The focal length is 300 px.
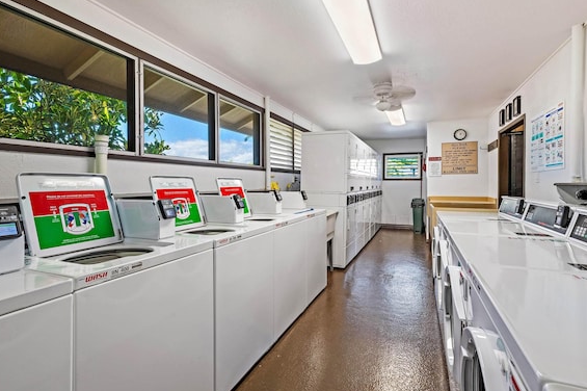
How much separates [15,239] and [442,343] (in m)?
2.65

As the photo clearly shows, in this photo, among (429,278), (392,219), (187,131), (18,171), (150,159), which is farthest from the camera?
(392,219)

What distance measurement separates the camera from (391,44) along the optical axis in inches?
101

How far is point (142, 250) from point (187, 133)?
69.7 inches

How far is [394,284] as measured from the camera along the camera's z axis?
3662mm

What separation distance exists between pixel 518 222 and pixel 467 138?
3583 mm

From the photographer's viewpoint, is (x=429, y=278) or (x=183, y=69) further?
(x=429, y=278)

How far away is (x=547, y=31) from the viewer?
2283mm

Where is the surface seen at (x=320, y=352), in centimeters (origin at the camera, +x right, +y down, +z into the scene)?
(21, 117, 223)

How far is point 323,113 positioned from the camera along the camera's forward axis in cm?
530

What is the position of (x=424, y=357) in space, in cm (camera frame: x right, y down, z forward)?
(95, 116, 211)

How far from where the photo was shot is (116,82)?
2384mm

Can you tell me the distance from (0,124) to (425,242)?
6269 mm

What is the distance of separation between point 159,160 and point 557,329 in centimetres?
274

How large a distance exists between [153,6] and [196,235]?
5.32 feet

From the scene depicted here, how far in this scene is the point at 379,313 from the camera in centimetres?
286

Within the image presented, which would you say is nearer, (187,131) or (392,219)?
(187,131)

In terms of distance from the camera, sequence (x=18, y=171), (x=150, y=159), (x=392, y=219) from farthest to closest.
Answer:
(x=392, y=219) → (x=150, y=159) → (x=18, y=171)

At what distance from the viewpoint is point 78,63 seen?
6.99 ft

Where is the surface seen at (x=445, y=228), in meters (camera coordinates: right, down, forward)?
(1.27, 0.27, 2.44)

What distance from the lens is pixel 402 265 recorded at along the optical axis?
14.6 ft

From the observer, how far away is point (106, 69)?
2.32 m

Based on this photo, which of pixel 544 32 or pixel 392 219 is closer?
pixel 544 32
